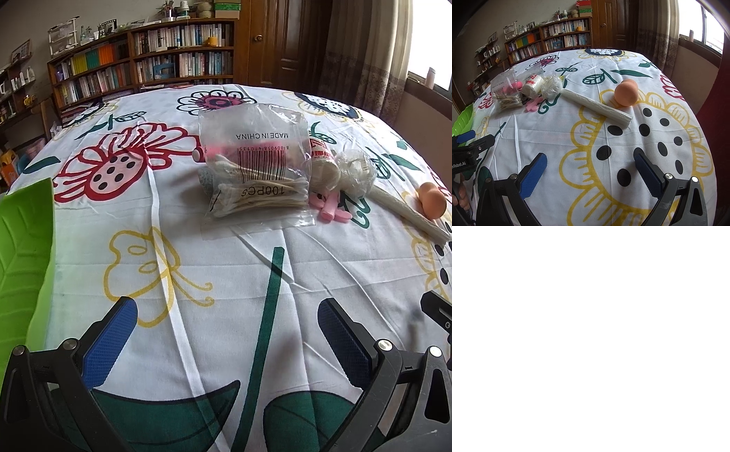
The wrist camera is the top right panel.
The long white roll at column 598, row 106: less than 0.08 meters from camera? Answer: no
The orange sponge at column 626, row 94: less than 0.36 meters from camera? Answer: yes
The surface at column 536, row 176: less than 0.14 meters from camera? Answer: yes
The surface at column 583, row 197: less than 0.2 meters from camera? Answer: yes
